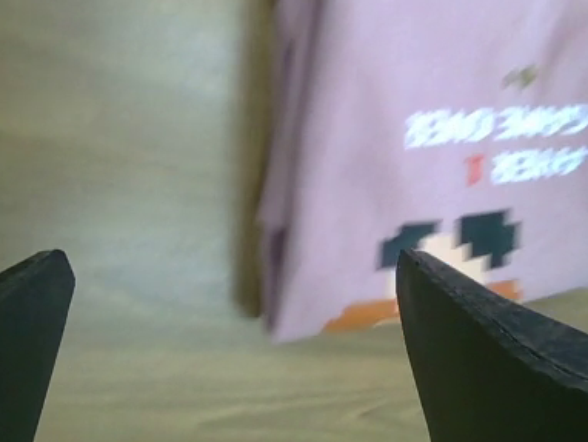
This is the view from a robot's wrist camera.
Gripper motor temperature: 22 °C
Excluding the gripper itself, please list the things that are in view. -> A folded pink cloth with a printed design is lying on a light, wood-like surface.
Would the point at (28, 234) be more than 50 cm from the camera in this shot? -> No
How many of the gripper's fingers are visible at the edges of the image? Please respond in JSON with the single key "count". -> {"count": 2}
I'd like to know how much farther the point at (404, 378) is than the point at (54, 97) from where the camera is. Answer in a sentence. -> The depth of the point at (404, 378) exceeds that of the point at (54, 97) by 14.1 cm.
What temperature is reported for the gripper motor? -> The reported gripper motor temperature is 22 °C.
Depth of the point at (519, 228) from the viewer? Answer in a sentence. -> The range from the camera to the point at (519, 228) is 30.0 cm.
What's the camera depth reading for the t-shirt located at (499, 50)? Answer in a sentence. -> Relative to the camera, the t-shirt located at (499, 50) sits at a depth of 26.6 cm.
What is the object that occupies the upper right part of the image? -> A folded pink printed cloth, apparently a t-shirt
